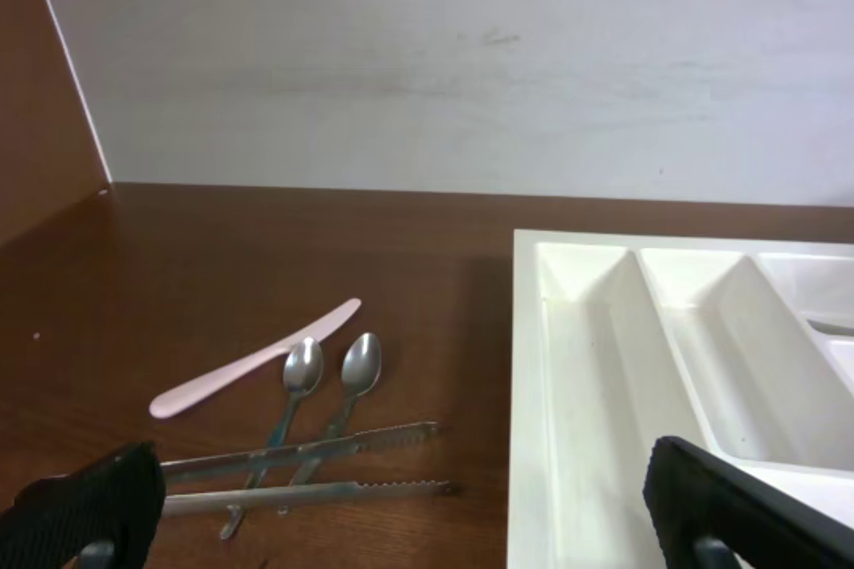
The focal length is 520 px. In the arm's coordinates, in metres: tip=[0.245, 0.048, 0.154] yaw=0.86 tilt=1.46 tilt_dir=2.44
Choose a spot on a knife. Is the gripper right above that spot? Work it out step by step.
Knife: at (176, 400)
Spot straight below the gripper: below the picture
Gap right in the picture ~ -0.163 m
Gap up in the picture ~ 0.186 m
Picture right, in the arm's axes = (cos(yaw), sin(yaw)) = (cos(0.86), sin(0.86)) = (0.652, 0.758)
Picture up, in the arm's axes = (-sin(yaw), cos(yaw)) = (-0.758, 0.652)
Move = gap right * picture right + gap up * picture up = -0.163 * (0.652, 0.758) + 0.186 * (-0.758, 0.652) = (-0.247, -0.002) m
Target = tip + move = (0.245, 0.048) + (-0.247, -0.002) = (-0.002, 0.046) m
Distance to move = sqrt((-0.247)**2 + (-0.002)**2) = 0.247 m
Lined up (within 0.02 m)? 0.247 >= 0.02, so no
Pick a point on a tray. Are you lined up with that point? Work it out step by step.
Tray: at (668, 345)
Spot straight below the gripper: below the picture
Gap right in the picture ~ 0.150 m
Gap up in the picture ~ 0.177 m
Picture right, in the arm's axes = (cos(yaw), sin(yaw)) = (cos(0.86), sin(0.86)) = (0.652, 0.758)
Picture up, in the arm's axes = (-sin(yaw), cos(yaw)) = (-0.758, 0.652)
Move = gap right * picture right + gap up * picture up = 0.150 * (0.652, 0.758) + 0.177 * (-0.758, 0.652) = (-0.036, 0.229) m
Target = tip + move = (0.245, 0.048) + (-0.036, 0.229) = (0.209, 0.277) m
Distance to move = sqrt((-0.036)**2 + 0.229**2) = 0.232 m
Lined up (within 0.02 m)? 0.232 >= 0.02, so no
